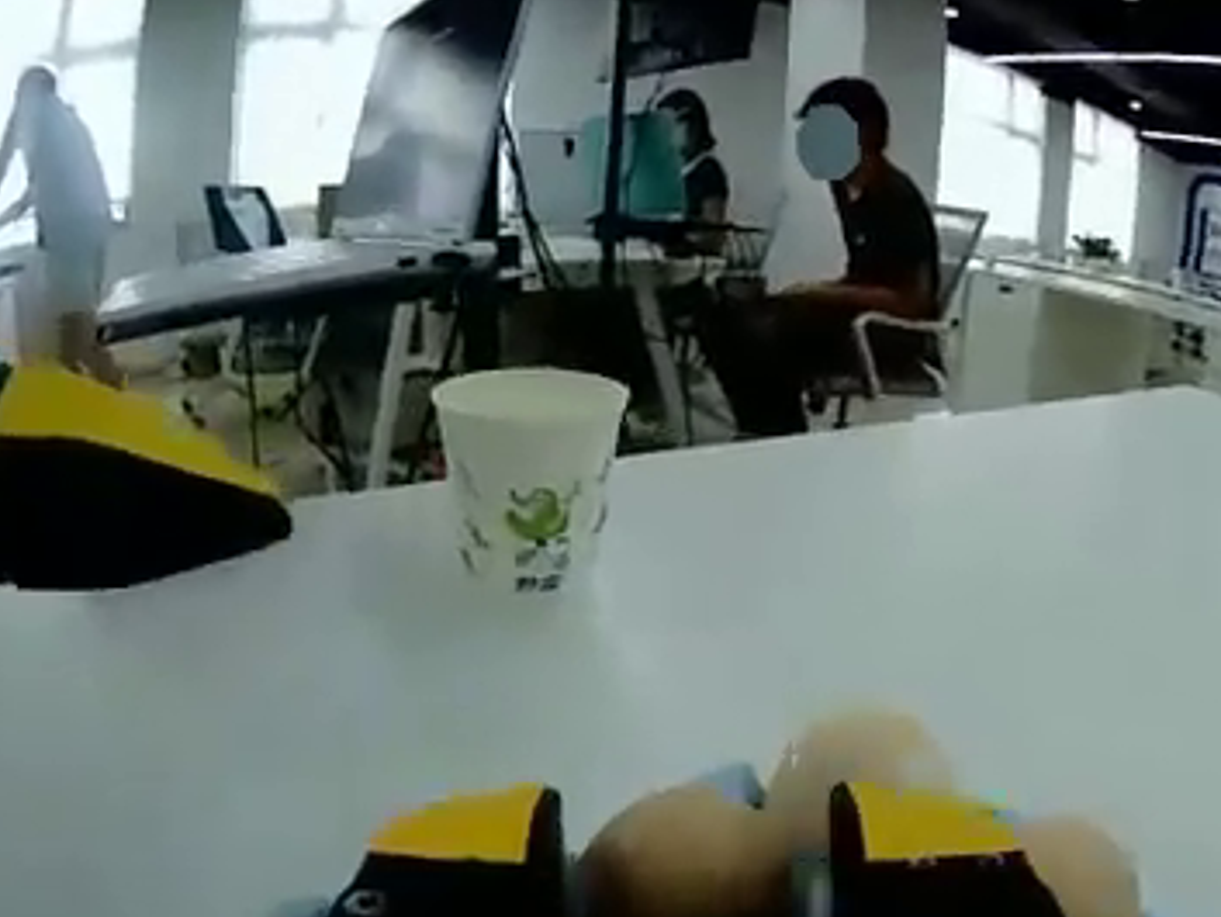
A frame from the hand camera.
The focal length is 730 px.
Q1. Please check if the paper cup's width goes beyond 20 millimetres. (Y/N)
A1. Y

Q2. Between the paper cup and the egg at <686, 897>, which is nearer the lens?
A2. egg

